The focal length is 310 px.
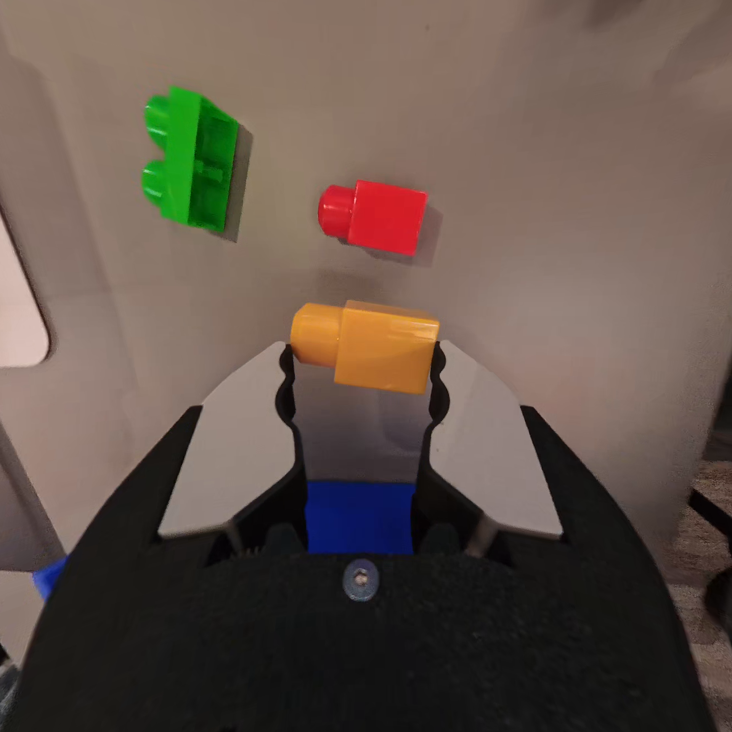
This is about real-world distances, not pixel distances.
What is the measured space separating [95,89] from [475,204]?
0.796 ft

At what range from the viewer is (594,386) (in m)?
0.21

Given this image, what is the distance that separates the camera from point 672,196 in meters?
0.17

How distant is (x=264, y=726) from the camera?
3.6cm

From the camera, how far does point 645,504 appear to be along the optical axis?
0.756ft

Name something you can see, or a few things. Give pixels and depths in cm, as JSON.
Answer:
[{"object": "orange one-stud block", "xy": [368, 346], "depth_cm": 12.2}, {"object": "green two-stud block", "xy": [188, 158], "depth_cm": 16.4}, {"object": "red one-stud block", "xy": [374, 216], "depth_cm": 16.3}]

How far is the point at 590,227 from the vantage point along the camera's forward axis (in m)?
0.18

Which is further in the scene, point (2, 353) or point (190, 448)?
point (2, 353)

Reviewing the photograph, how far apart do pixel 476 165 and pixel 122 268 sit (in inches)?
9.79

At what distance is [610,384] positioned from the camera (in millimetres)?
206

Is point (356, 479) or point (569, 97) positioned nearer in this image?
point (569, 97)

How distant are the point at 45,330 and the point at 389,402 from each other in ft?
0.91

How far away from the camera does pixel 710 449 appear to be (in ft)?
2.43

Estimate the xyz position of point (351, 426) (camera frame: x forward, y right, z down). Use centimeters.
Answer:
(24.1, -1.1, 4.7)

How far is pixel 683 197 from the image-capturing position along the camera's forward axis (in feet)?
0.56

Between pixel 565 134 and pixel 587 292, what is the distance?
0.09 m

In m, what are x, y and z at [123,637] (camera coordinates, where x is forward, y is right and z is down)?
(0.045, -0.036, 0.040)

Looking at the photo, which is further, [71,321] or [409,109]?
[71,321]
